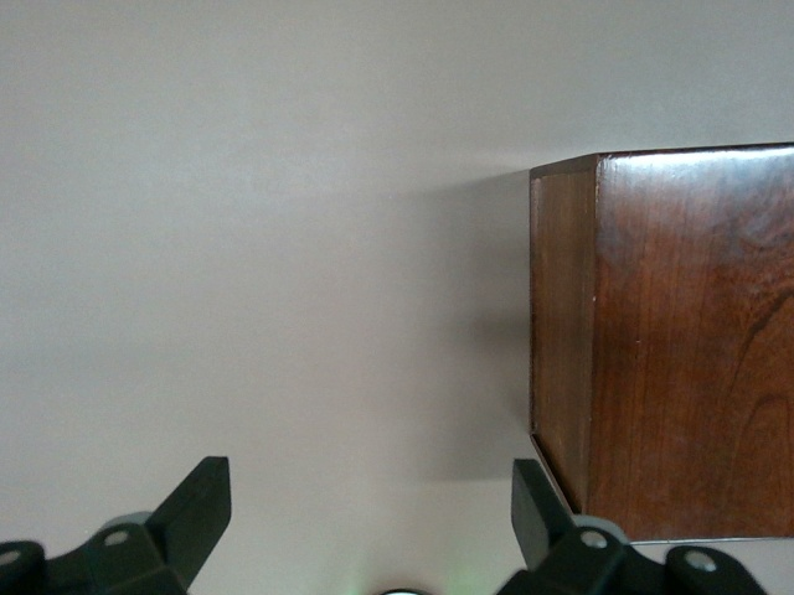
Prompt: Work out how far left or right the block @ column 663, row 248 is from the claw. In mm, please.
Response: 216 mm to the right

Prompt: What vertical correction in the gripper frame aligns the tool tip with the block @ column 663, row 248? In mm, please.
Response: 86 mm up

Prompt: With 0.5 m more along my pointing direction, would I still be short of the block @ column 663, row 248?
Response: No

